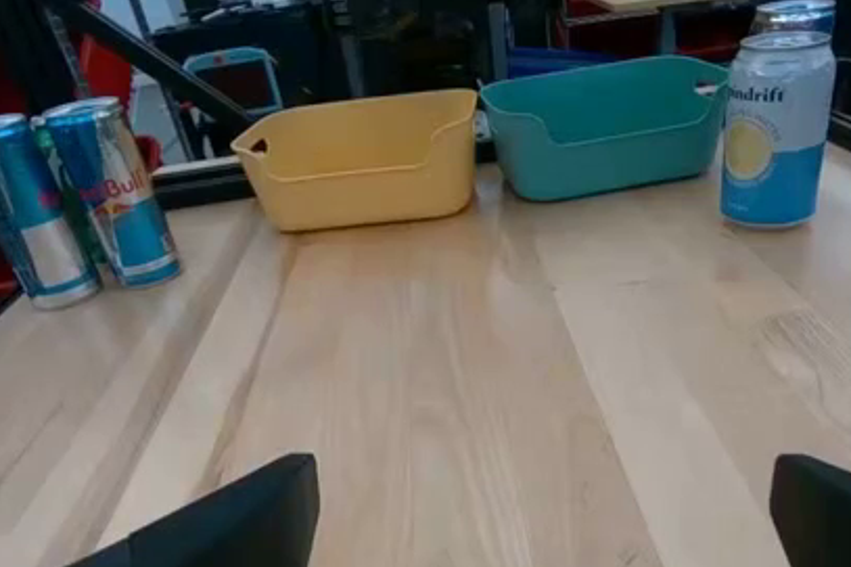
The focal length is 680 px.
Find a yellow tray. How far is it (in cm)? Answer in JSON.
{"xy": [371, 147], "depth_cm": 65.0}
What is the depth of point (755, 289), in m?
0.416
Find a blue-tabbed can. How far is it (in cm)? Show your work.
Location: (88, 126)
Opposite edges: (87, 204), (148, 176)
Size in the image = √((148 − 87)² + (204 − 176)²) = 67 px
True size ≈ 4.7 cm
Distance from the camera = focal length × true size ÷ size in the image = 680 × 4.7 ÷ 67 = 47.7 cm
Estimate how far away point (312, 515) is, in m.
0.106
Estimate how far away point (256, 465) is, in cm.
33.1
